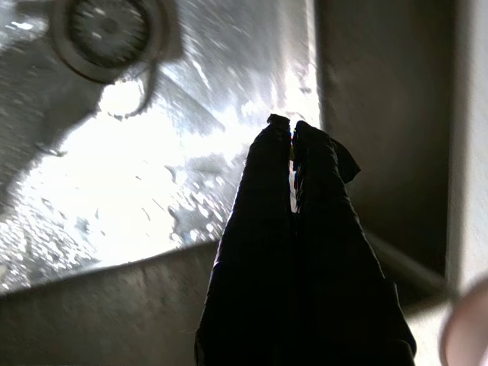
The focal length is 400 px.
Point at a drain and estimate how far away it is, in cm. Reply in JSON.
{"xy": [107, 12], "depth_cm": 40.5}
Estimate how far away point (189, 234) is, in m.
0.49
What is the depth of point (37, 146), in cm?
41.3
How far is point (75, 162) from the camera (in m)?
0.43
